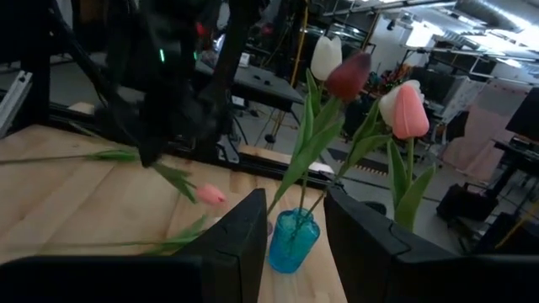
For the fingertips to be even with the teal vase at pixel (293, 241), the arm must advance 23.7 centimeters.
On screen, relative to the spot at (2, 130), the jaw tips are lower.
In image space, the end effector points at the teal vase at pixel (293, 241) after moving down.
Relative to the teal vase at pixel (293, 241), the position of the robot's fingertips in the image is higher.
